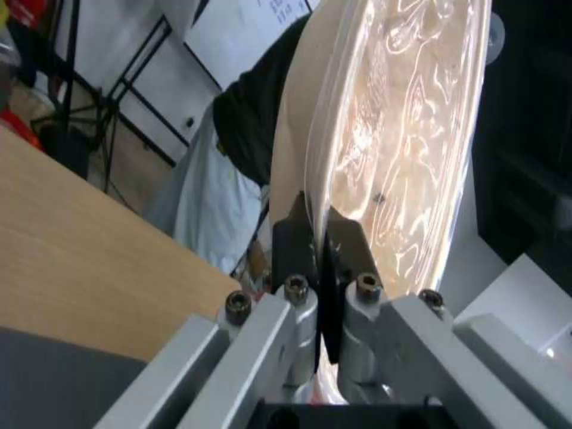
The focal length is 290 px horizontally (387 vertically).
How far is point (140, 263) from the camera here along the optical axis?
52.9cm

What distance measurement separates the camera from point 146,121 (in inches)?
103.03

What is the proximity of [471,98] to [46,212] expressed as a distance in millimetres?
520

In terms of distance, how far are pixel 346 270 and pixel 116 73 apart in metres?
2.840

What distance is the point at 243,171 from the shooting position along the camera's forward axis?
103.8 centimetres

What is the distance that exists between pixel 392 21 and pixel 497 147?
16.239ft

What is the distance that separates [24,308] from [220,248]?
2.497 ft

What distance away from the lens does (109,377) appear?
0.362 m

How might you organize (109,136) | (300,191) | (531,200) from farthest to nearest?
(531,200) > (109,136) > (300,191)

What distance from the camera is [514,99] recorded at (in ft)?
11.999

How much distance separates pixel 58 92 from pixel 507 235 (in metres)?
5.955

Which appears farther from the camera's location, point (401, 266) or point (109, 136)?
point (109, 136)

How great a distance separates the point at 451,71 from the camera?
0.184m

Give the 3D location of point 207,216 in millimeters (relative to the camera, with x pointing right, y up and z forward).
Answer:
(-280, 1, 1056)

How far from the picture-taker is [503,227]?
15.784 ft

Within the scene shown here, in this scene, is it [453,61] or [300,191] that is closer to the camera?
[300,191]

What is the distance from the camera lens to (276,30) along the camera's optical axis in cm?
247.1

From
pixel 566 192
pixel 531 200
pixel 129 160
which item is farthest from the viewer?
pixel 531 200

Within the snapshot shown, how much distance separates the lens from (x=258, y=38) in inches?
97.16

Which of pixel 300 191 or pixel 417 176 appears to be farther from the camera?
pixel 417 176

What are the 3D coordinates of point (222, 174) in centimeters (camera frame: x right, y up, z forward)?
(-22.1, 11.2, 103.3)

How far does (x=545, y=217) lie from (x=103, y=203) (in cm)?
525.3

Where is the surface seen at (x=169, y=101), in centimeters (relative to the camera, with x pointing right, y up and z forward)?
(-104.0, 78.1, 261.1)
